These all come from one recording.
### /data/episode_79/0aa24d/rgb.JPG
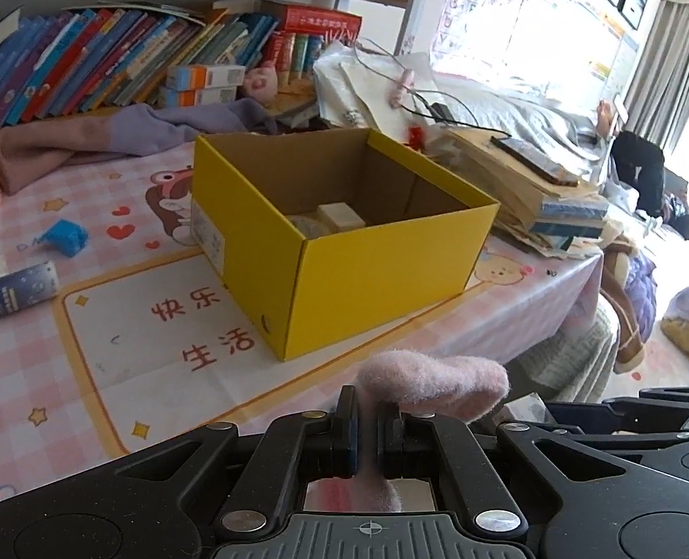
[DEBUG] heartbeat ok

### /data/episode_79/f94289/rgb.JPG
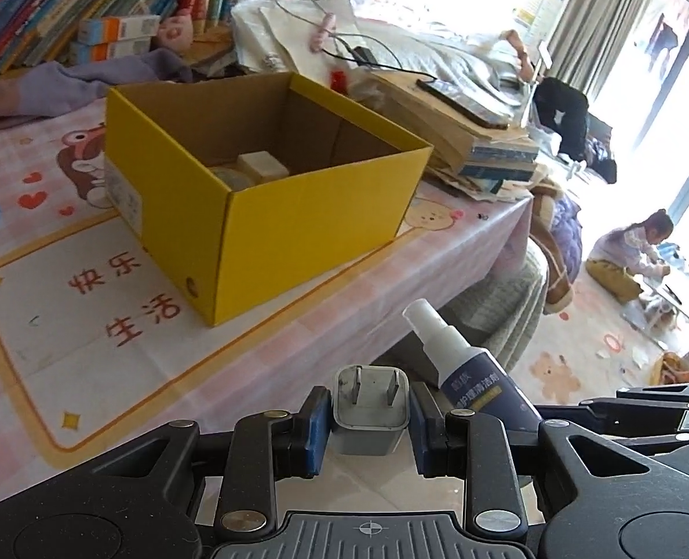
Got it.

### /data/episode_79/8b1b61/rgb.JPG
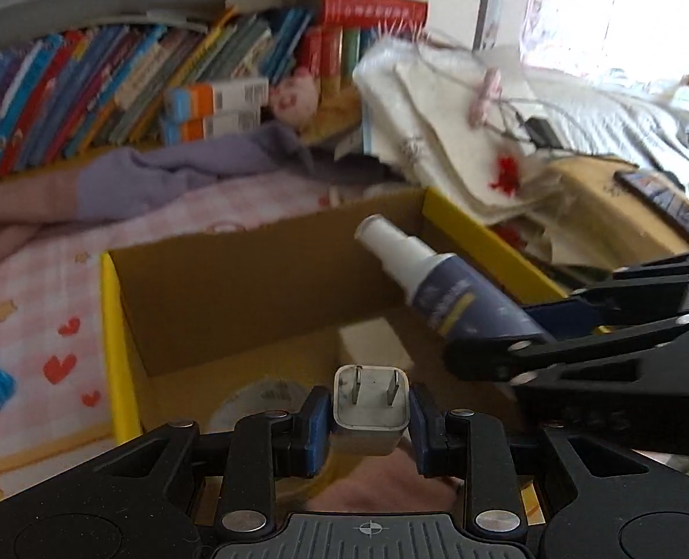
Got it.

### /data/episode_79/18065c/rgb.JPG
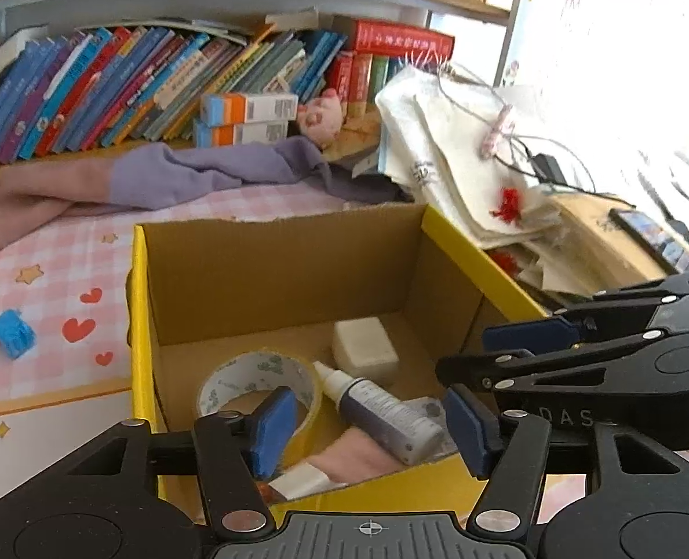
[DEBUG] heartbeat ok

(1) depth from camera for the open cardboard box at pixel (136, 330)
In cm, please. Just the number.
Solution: 19
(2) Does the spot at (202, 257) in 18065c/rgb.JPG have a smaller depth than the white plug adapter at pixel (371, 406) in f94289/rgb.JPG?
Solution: no
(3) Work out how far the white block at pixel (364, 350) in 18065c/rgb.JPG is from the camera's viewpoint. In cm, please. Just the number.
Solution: 33
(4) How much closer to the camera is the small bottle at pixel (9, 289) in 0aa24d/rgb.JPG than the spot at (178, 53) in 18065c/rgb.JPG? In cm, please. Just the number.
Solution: 25
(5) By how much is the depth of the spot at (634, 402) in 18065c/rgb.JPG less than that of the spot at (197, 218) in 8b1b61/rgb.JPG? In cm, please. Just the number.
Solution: 38
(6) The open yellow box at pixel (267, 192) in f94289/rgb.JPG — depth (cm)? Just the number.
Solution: 26
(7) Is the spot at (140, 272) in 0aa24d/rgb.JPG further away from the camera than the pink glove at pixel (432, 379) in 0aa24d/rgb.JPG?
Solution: yes
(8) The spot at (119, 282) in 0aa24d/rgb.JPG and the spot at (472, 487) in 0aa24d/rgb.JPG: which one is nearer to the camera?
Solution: spot at (472, 487) in 0aa24d/rgb.JPG
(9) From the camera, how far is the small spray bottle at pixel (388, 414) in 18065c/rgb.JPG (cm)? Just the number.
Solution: 27
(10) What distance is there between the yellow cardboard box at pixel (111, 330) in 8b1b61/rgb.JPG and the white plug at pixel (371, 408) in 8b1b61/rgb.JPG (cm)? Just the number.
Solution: 13
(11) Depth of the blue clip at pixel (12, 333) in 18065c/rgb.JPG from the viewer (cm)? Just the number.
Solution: 29
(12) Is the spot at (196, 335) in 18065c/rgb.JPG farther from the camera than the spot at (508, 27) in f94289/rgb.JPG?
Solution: no
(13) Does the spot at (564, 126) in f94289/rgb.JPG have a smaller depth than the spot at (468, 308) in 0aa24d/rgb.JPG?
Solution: no
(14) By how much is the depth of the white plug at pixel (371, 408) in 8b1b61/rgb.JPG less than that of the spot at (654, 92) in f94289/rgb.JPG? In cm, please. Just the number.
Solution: 265
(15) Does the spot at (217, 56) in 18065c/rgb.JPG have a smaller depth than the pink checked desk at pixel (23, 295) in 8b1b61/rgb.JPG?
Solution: no
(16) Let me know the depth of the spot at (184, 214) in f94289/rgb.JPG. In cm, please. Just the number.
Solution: 28
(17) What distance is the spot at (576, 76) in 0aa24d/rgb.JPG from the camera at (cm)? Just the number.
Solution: 204
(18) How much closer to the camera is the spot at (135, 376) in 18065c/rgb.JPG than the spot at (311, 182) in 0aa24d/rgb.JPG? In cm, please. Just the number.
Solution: 35
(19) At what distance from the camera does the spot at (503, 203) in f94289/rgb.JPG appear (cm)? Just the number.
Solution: 65
